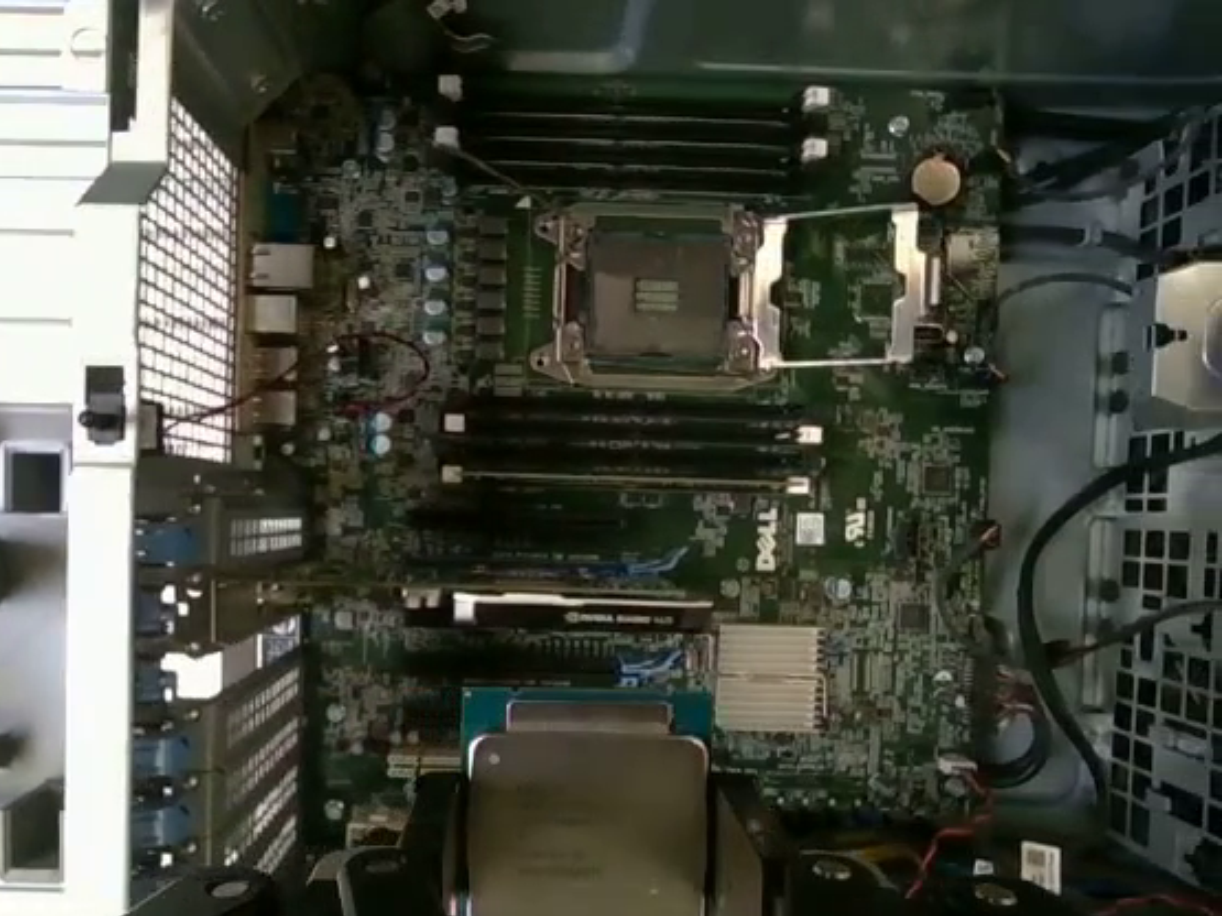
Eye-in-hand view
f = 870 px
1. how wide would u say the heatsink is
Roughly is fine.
Looks like 4 cm.
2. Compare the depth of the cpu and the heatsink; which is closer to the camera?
The cpu, by the look of it.
